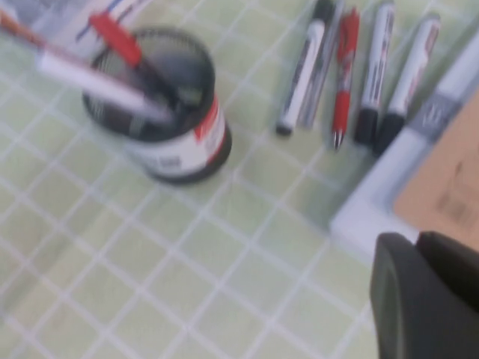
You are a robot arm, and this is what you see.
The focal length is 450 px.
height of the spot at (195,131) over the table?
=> Its height is 81 mm.
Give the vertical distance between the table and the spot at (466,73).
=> Its height is 22 mm.
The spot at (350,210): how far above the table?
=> It's 22 mm up.
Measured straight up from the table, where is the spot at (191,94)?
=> Its height is 68 mm.
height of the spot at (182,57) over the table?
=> Its height is 87 mm.
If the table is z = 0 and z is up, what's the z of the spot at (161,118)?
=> Its height is 80 mm.
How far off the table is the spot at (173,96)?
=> Its height is 79 mm.
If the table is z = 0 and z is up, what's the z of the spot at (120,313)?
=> It's 0 mm up.
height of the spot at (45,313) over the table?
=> Its height is 0 mm.
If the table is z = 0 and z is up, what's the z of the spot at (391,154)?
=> It's 23 mm up.
